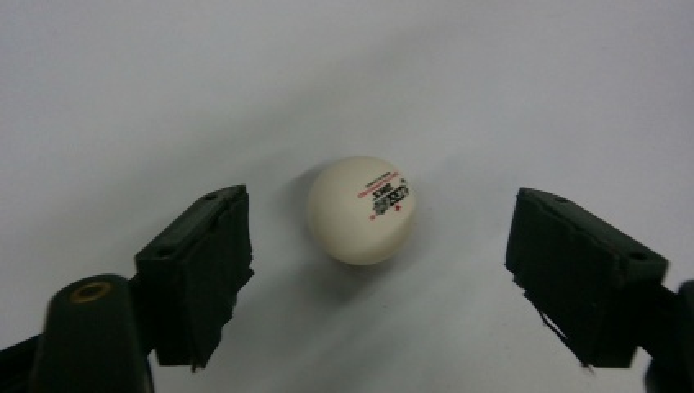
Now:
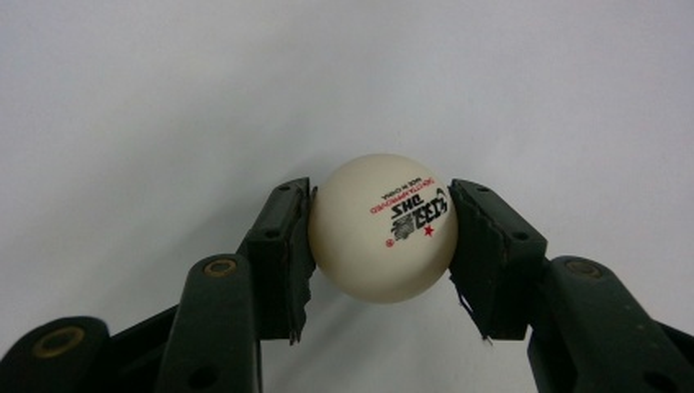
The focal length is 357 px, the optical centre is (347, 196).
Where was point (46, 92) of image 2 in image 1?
[115, 115]
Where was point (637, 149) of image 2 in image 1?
hidden
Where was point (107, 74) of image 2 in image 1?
[173, 109]
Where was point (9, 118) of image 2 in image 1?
[76, 133]
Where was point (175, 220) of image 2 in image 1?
hidden
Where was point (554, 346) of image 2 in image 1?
on the gripper
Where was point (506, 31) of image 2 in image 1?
[540, 134]
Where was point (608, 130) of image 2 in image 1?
hidden
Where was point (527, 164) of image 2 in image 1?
hidden
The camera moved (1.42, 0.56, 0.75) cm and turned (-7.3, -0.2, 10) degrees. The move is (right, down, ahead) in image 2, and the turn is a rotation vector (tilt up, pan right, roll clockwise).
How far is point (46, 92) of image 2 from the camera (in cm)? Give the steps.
Same point in image 1: (115, 115)
Lens distortion: small
With the camera's turn undone = (115, 115) rotated by (7.3, 0.2, -10) degrees = (95, 109)
Disparity in x = 95 - 46 = 49 px
Pixels from centre = 95 - 347 = -252 px
Depth = (focal length × move right - pixels from centre × move ahead) / disparity = (357 × 1.42 - (-252) × 0.75) / 49 = (506.94 - (-189)) / 49 = 695.94 / 49 = 14.2 cm
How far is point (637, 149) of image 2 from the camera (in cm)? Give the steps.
Same point in image 1: hidden, so can't triangulate
Depth by eye ≈ 14.7 cm
